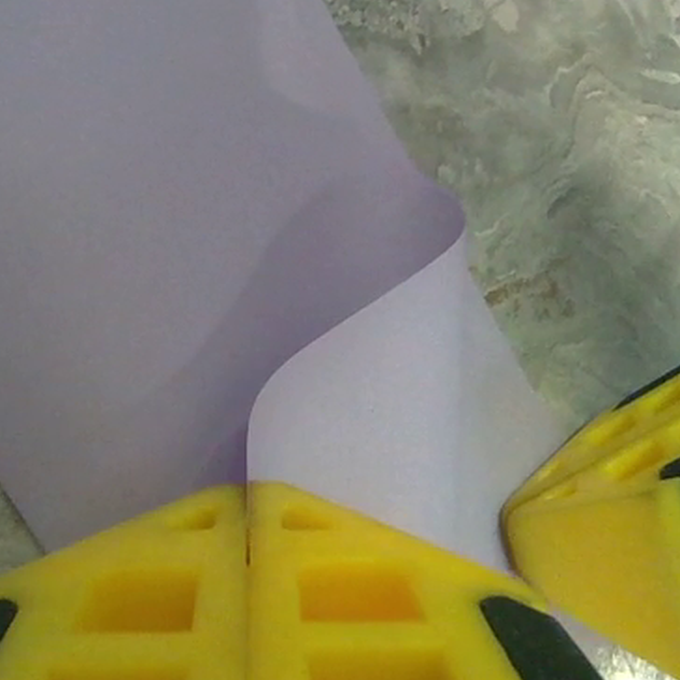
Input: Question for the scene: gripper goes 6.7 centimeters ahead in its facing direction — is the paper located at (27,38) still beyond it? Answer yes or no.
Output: No
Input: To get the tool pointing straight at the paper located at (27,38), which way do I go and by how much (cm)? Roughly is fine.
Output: It needs 3 centimeters to the left and 5 centimeters up.
